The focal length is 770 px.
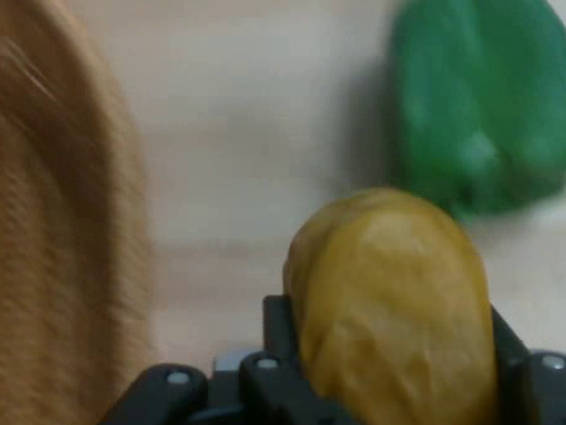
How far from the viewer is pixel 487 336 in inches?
5.86

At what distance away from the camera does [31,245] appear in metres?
0.319

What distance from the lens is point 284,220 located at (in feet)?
1.095

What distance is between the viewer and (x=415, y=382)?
14.0 centimetres

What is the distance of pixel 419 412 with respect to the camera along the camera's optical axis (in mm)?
138

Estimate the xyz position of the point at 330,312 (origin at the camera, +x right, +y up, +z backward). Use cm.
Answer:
(0.9, -1.9, -14.7)

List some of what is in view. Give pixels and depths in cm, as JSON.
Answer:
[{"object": "basket wall", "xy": [20, 274], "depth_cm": 31.7}, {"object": "potato", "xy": [390, 319], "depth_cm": 14.5}]

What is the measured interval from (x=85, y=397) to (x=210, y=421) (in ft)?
0.611

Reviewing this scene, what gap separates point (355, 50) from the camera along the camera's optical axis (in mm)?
355

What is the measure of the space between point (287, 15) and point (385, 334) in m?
0.247

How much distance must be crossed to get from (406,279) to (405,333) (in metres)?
0.011

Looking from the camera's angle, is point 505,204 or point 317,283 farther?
point 505,204

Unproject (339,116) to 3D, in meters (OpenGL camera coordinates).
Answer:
(0.025, 0.044, -0.347)

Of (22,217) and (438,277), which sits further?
(22,217)

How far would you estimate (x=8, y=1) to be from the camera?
0.976 feet

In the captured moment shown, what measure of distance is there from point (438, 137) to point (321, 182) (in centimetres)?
7.3

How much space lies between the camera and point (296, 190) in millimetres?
338
